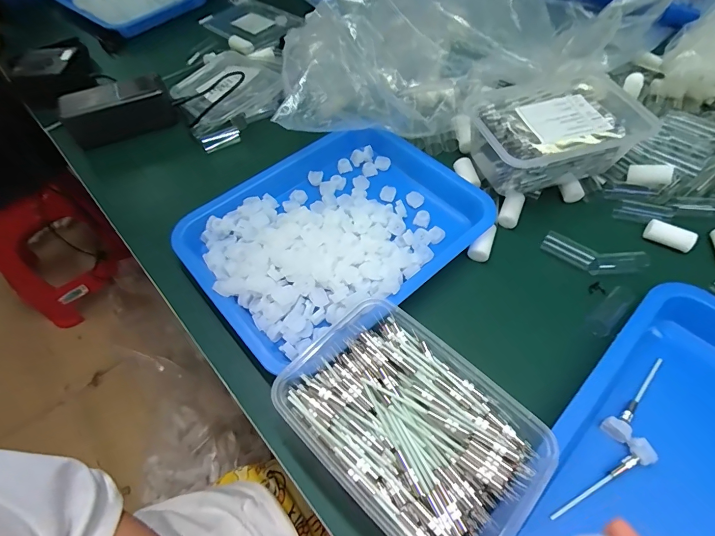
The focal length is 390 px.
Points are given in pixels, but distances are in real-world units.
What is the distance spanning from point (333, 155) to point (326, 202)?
0.07m

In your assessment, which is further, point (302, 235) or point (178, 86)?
point (178, 86)

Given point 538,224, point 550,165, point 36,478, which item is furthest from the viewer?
point 538,224

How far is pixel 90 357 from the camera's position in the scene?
3.728ft

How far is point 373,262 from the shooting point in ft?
1.21

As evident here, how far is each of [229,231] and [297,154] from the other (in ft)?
0.41

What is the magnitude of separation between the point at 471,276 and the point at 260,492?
1.166ft

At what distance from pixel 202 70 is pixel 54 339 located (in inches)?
42.40

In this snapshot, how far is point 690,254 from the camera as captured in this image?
0.39m

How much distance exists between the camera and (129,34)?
25.73 inches

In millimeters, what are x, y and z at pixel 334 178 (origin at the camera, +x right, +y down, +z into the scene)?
(-27, -105, 455)

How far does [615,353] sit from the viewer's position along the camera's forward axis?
30.9 centimetres

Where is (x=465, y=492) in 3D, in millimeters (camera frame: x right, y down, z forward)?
(67, 139, 240)

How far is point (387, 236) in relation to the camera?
398mm

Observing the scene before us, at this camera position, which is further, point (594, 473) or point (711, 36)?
point (711, 36)

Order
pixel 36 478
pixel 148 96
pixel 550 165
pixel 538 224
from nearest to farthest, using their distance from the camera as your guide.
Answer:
pixel 36 478
pixel 550 165
pixel 538 224
pixel 148 96

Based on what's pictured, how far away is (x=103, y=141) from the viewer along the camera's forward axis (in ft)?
1.69

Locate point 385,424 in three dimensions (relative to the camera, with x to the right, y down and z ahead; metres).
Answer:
(0.019, 0.107, 0.265)

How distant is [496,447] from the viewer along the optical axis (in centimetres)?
24.5

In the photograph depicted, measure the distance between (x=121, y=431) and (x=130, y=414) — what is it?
5.0cm

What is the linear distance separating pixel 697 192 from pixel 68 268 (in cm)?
168.9

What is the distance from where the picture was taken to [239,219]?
1.360ft

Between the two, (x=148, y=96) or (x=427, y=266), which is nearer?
(x=427, y=266)
